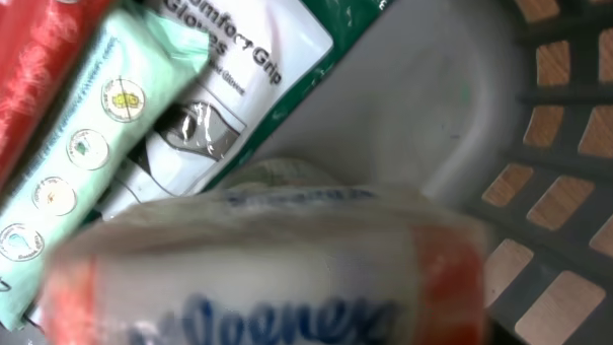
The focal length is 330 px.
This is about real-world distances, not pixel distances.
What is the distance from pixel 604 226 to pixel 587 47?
6.4cm

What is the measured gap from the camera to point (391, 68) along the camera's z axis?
14.2cm

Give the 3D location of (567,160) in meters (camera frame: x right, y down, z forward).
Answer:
(0.099, -0.004, 0.124)

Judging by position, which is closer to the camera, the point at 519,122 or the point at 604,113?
the point at 604,113

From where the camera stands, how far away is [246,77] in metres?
0.12

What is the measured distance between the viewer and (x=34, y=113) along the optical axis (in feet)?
0.29

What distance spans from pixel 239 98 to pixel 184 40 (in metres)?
0.03

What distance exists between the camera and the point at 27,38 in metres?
0.08

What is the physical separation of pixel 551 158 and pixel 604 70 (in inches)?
1.36

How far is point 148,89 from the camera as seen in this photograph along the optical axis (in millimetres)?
100

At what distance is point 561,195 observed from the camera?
0.394ft

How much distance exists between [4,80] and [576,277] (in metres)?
0.17

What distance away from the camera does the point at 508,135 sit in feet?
0.49

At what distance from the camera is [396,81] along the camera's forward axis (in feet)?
0.47

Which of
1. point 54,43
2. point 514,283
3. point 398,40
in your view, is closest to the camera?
point 54,43

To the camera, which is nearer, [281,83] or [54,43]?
[54,43]

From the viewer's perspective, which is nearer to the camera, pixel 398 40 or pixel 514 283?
pixel 514 283

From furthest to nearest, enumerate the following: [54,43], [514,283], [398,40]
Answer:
[398,40], [514,283], [54,43]

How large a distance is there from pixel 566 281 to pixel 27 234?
0.560ft

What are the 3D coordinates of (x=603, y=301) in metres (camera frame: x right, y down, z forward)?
(0.086, 0.037, 0.094)

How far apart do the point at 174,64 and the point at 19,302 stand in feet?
0.32

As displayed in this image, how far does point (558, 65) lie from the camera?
0.427 ft

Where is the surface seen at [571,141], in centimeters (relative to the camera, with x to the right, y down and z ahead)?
(10.2, -1.2, 12.5)
